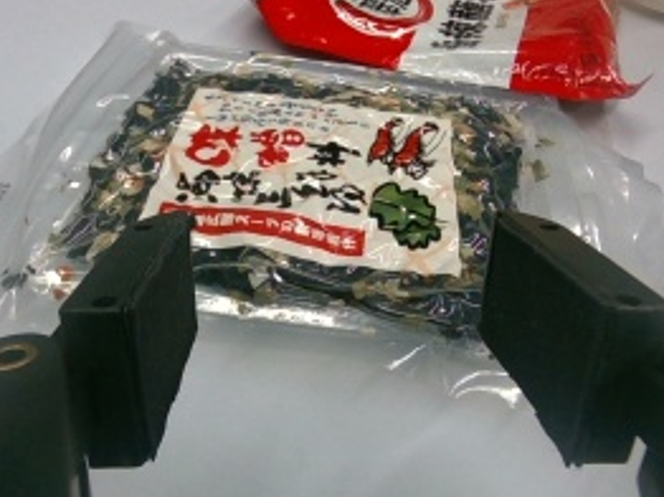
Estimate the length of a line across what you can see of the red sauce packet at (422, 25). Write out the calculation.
True span ≈ 18.9 cm
Edges: (259, 9), (615, 44)
Span in pixels = sqrt((615 - 259)^2 + (44 - 9)^2) = 358 px
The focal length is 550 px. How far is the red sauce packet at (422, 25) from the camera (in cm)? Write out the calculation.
Depth = focal length * true span / span in pixels = 550 * 18.9 / 358 = 29.0 cm
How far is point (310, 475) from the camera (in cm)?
16.1
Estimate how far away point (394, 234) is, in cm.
20.1
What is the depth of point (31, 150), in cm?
23.9
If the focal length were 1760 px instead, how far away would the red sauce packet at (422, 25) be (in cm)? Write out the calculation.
Depth = focal length * true span / span in pixels = 1760 * 18.9 / 358 = 92.9 cm
